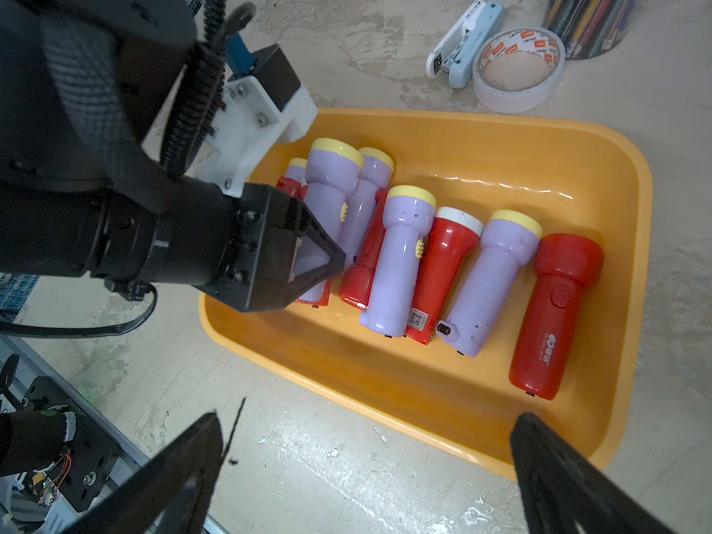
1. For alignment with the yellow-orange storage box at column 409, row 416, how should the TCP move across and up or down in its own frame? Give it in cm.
right by 3.0cm / down by 10.9cm
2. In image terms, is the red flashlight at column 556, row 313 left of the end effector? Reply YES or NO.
NO
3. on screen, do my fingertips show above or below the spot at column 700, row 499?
above
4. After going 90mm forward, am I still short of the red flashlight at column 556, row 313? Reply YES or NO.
YES
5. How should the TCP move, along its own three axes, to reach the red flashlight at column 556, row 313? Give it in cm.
right by 14.4cm / down by 4.7cm / forward by 13.1cm
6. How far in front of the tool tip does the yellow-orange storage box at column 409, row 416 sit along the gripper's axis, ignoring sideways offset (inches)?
3.7in
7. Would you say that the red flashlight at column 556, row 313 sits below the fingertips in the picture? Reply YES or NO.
NO
